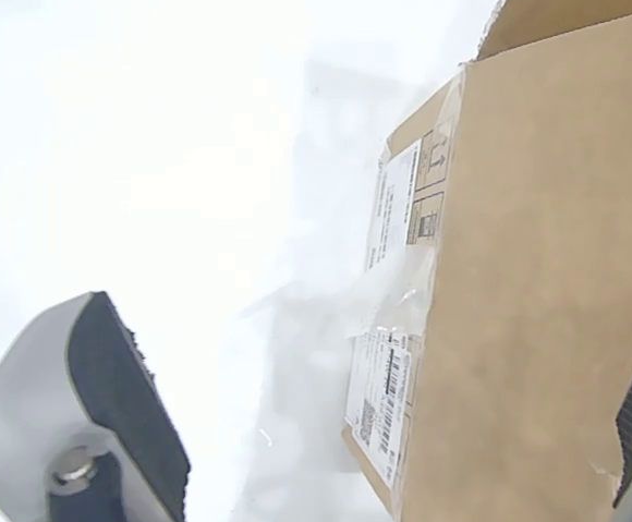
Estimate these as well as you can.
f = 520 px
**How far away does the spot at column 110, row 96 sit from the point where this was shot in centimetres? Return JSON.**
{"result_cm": 38.5}

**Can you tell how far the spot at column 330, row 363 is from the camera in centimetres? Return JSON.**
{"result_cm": 40.5}

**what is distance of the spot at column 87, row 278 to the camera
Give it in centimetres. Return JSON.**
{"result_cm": 38.2}

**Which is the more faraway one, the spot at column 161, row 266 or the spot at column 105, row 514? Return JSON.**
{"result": "spot at column 161, row 266"}

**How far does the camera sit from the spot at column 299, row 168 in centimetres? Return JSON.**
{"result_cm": 40.3}

